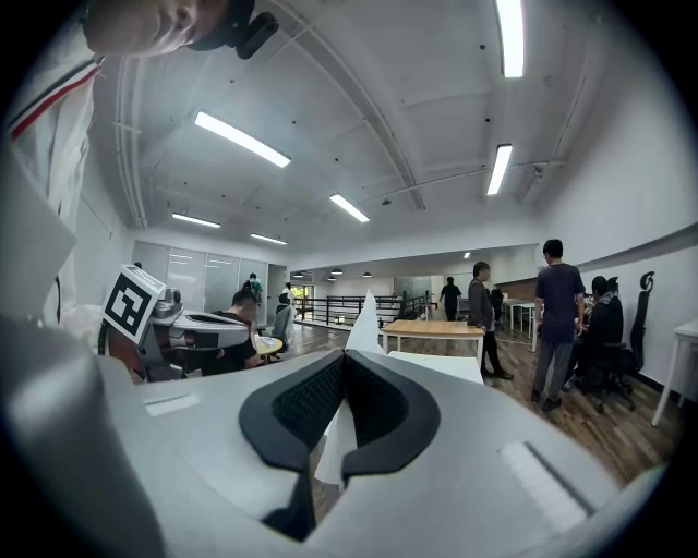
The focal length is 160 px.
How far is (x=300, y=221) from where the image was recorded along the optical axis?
15.589 feet

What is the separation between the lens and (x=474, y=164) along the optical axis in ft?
6.573

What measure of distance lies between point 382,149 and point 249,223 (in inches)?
175.93

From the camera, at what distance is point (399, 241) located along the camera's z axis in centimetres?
384.6

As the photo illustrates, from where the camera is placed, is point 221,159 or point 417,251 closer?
point 221,159

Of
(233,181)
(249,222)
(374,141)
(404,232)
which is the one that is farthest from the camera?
(249,222)

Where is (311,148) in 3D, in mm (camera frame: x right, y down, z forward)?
(-617, -1912, 2131)

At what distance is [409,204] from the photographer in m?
3.585

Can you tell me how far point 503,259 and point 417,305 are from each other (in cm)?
305.0

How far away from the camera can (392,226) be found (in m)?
3.972

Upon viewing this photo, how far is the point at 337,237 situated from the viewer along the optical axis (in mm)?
4826

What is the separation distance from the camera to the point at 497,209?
2.638 meters

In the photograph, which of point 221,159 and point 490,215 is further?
point 490,215

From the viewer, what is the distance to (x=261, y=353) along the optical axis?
46.58 inches

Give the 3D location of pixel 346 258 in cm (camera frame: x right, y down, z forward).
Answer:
(-14.9, -40.6, 462.7)

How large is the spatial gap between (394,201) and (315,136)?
2.208m

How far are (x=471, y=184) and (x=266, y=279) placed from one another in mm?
5977

